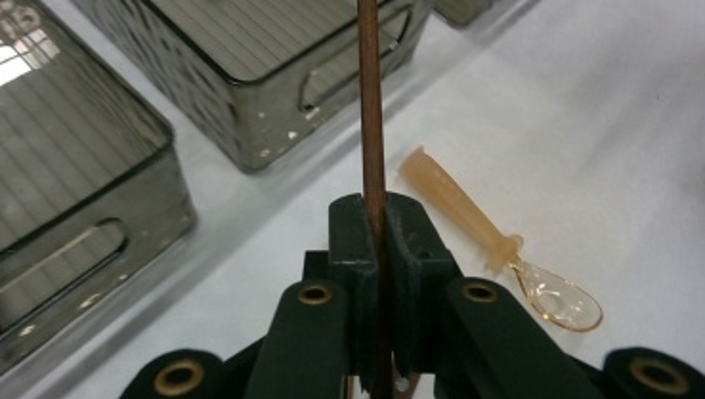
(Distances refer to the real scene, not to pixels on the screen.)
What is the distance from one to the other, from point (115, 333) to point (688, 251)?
322mm

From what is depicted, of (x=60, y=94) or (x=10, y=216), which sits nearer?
(x=10, y=216)

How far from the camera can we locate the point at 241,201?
0.224 meters

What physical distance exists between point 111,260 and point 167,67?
0.102m

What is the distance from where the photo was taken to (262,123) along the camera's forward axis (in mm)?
193

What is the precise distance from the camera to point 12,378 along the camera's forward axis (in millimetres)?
170

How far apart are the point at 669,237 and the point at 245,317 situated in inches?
10.06

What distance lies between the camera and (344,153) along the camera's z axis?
0.248 metres

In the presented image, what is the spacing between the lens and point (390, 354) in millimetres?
85

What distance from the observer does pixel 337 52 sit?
197 millimetres

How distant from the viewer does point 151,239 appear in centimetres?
18.4

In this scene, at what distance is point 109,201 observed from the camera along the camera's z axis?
14.1 centimetres

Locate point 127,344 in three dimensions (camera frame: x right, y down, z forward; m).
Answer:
(-0.102, 0.066, 0.184)

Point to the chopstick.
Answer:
(371, 104)

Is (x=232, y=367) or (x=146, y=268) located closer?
(x=232, y=367)

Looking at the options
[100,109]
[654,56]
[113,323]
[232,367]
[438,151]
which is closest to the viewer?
[232,367]

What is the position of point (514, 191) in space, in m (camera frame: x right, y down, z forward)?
(0.099, -0.005, 0.256)
